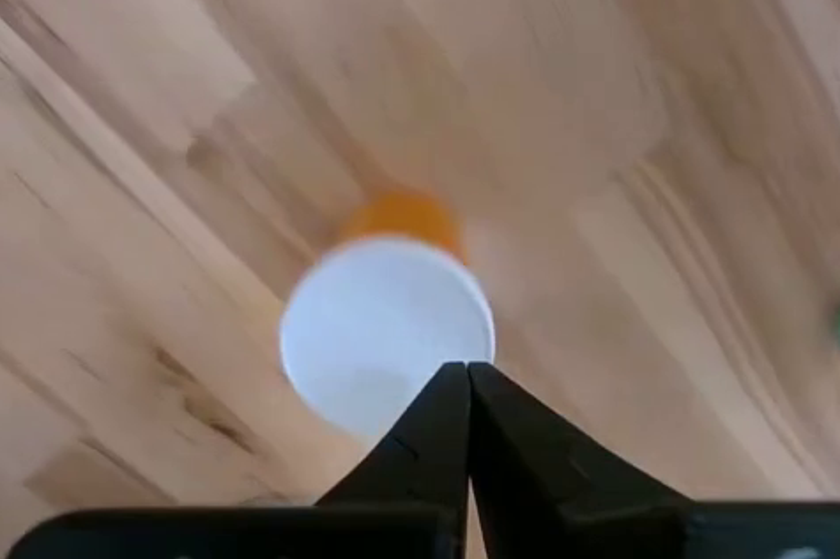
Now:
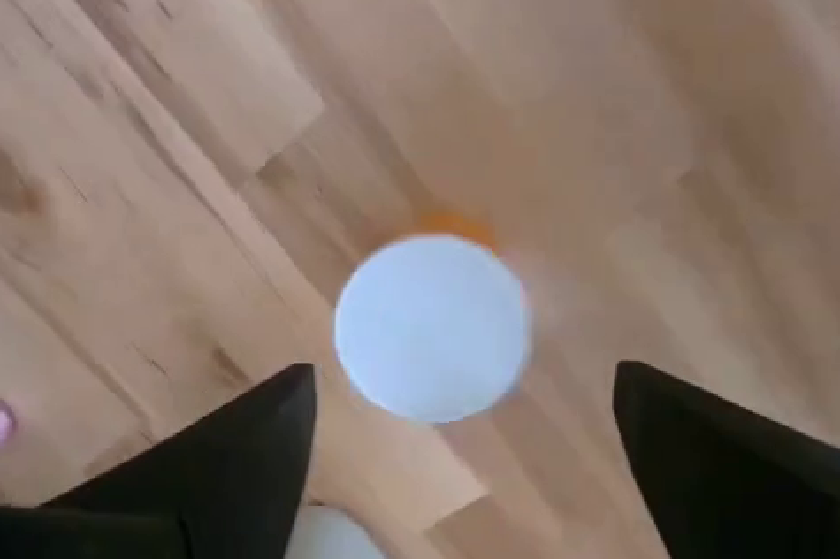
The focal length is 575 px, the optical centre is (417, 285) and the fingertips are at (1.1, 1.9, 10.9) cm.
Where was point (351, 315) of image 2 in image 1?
[296, 325]
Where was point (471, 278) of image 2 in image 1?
[423, 283]
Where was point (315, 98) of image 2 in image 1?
[243, 67]
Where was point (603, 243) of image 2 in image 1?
[566, 221]
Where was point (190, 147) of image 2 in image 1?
[98, 126]
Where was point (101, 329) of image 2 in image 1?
[21, 333]
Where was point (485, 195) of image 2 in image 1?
[441, 171]
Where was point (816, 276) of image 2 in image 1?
[783, 248]
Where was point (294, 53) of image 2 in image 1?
[215, 13]
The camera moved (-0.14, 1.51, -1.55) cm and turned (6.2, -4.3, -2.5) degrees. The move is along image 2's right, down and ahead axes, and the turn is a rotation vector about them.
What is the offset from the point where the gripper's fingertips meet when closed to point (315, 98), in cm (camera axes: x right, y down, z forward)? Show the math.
Same point in image 1: (243, 67)
Lens distortion: small
With the camera's turn undone = (243, 67) rotated by (-6.2, 4.3, 2.5) degrees = (302, 133)
Disparity in y = 133 - 98 = 35 px
Pixels from centre = 133 - 285 = -152 px
Depth = (focal length · move down - pixels from centre · move ahead) / disparity = (575 · 1.51 - (-152) · (-1.55)) / 35 = (868.25 - 235.6) / 35 = 632.65 / 35 = 18.1 cm
Right of the camera = (x - centre x) · depth / focal length = (315 - 417) · 18.1 / 575 = -3.2 cm
Down from the camera = (y - centre y) · depth / focal length = (98 - 285) · 18.1 / 575 = -5.9 cm
Offset = (right, down, depth) - fingertips = (-3.2, -5.9, 18.1) - (1.1, 1.9, 10.9) = (-4.3, -7.8, 7.2) cm
Between the fingers? no
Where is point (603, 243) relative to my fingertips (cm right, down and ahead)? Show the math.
Same point in image 1: (566, 221)
Lens distortion: small
With the camera's turn undone = (566, 221) rotated by (-6.2, 4.3, 2.5) degrees = (613, 290)
Disparity in y = 290 - 243 = 47 px
Pixels from centre = 290 - 285 = 5 px
Depth = (focal length · move down - pixels from centre · move ahead) / disparity = (575 · 1.51 - 5 · (-1.55)) / 47 = (868.25 - (-7.75)) / 47 = 876 / 47 = 18.6 cm
Right of the camera = (x - centre x) · depth / focal length = (603 - 417) · 18.6 / 575 = 6.0 cm
Down from the camera = (y - centre y) · depth / focal length = (243 - 285) · 18.6 / 575 = -1.4 cm
Offset = (right, down, depth) - fingertips = (6.0, -1.4, 18.6) - (1.1, 1.9, 10.9) = (4.9, -3.3, 7.7) cm
Between the fingers? no
